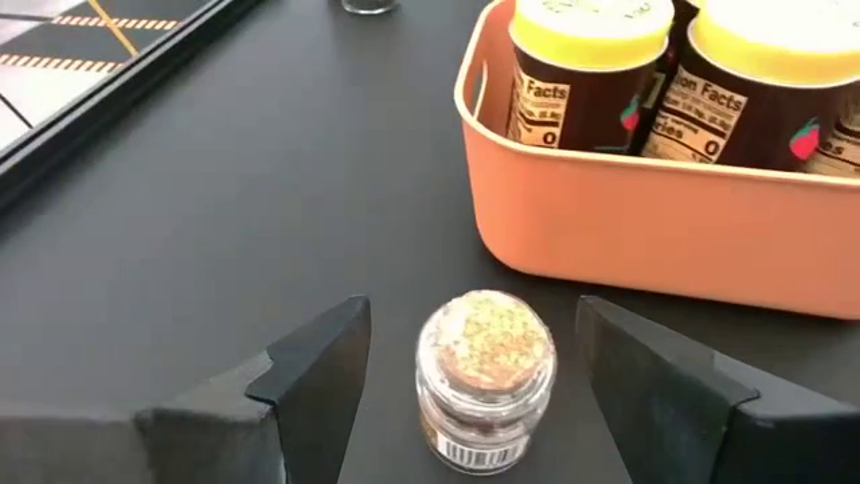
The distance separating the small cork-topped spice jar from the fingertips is 1.1 centimeters.
